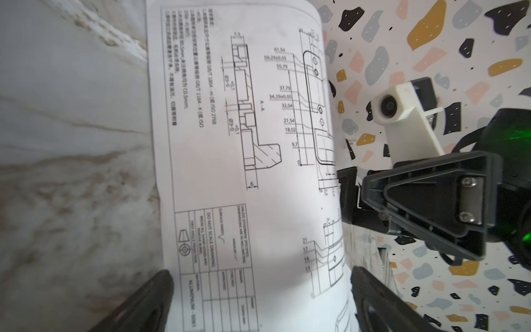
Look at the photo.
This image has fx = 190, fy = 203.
Only counting the approach direction, the diagram sheet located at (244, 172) is forward of the fingertip plane by 4 cm.
In the wrist view, the vertical jog that puts the tool tip in line with the diagram sheet is 4 cm up.
